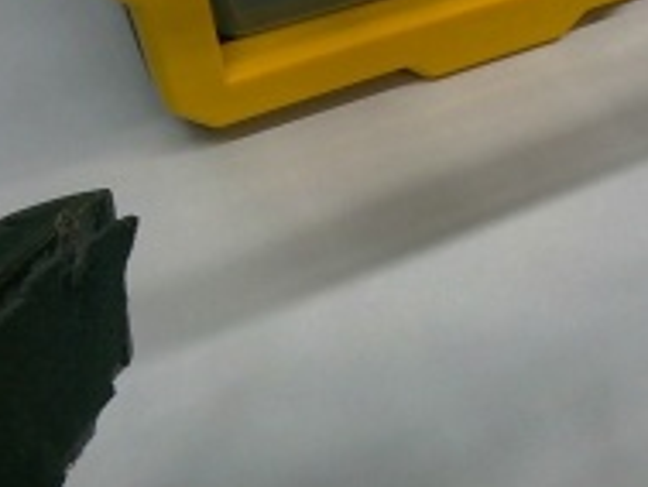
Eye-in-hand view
Say the depth of the spot at pixel column 149, row 138. I need it in centimeters.
=> 21.9 centimeters
Let me check the distance from the spot at pixel column 128, row 193 to the spot at pixel column 149, row 138. I need it in centimeters.
=> 2.0 centimeters
What's the straight distance from the spot at pixel column 180, row 423 over to the spot at pixel column 512, row 361? I need it in centimeters.
=> 7.4 centimeters
What depth would a depth sensor at the camera report for the spot at pixel column 128, row 193? I need it in centimeters.
=> 20.7 centimeters
I wonder if the spot at pixel column 180, row 423 is further away from the camera than the spot at pixel column 282, row 108.
=> no
